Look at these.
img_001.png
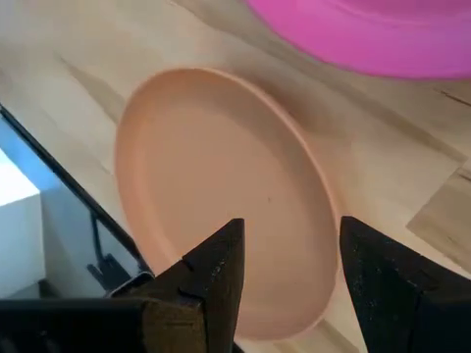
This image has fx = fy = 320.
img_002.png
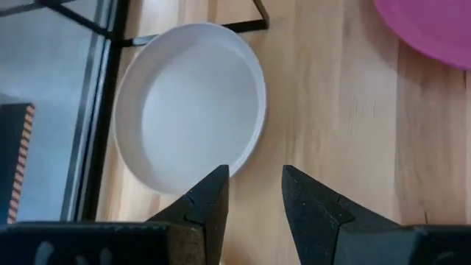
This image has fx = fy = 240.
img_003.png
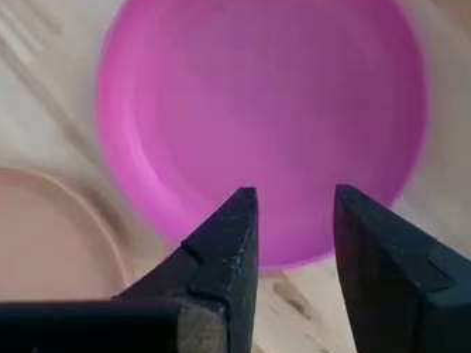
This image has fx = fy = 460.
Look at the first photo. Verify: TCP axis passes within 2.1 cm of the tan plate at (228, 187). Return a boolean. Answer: false
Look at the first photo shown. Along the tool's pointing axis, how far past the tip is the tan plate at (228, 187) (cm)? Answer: 10.3 cm
